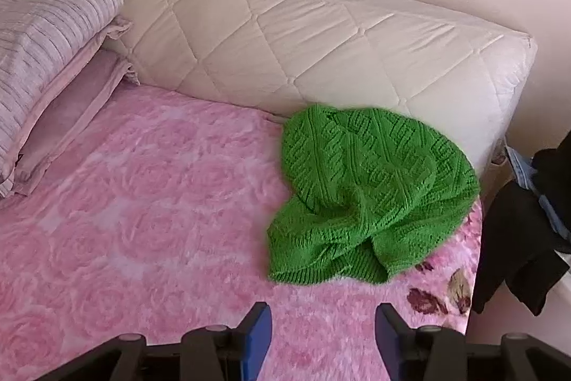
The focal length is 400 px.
Is the green knitted garment at pixel column 382, row 187 more or less of a hazard to an arm working on the right side of the view than to one on the left?
1: less
2: more
2: more
After spinning the image half a turn, is the green knitted garment at pixel column 382, row 187 on the right-hand side?
1: no
2: yes
1: no
